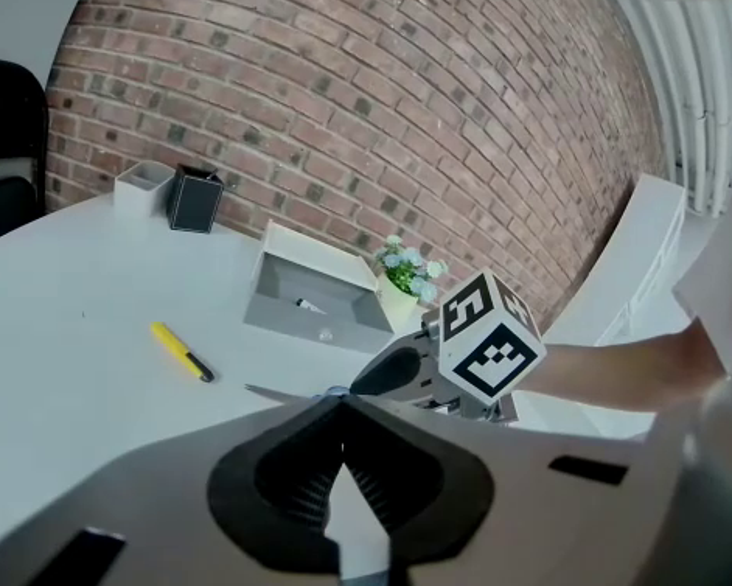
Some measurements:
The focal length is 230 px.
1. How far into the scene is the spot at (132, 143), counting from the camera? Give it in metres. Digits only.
0.327
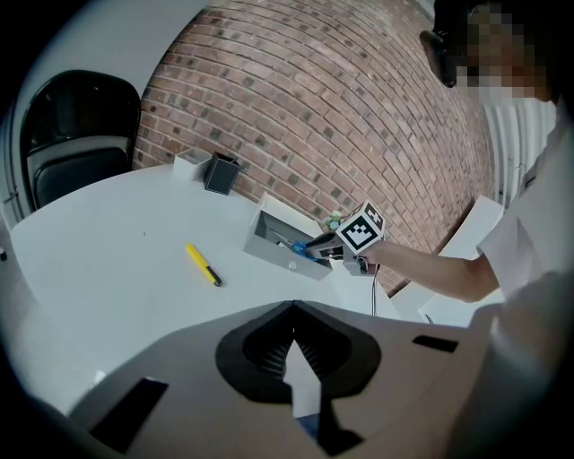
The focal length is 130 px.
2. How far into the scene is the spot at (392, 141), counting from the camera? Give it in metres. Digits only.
0.459
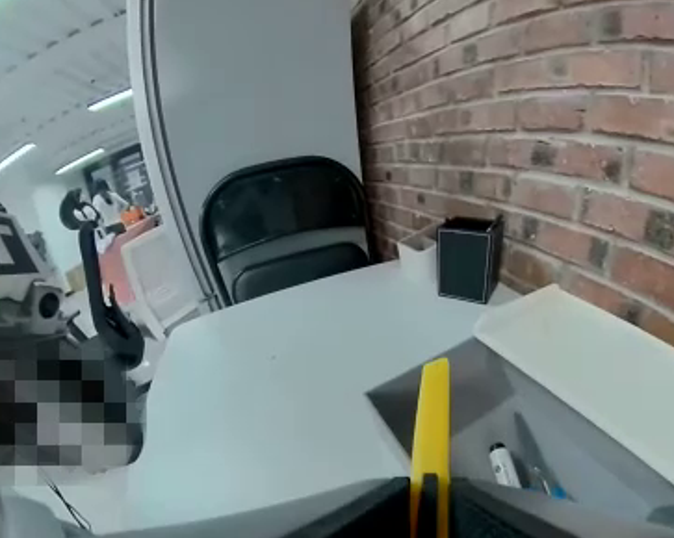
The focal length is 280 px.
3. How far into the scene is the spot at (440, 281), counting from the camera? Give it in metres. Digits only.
0.437
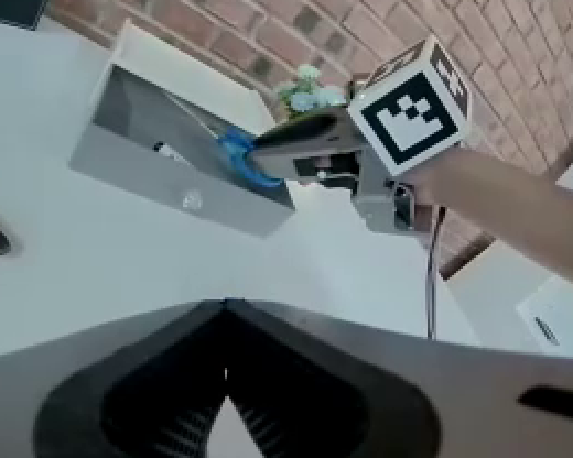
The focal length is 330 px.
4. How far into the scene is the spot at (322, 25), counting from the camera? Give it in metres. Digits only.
0.529
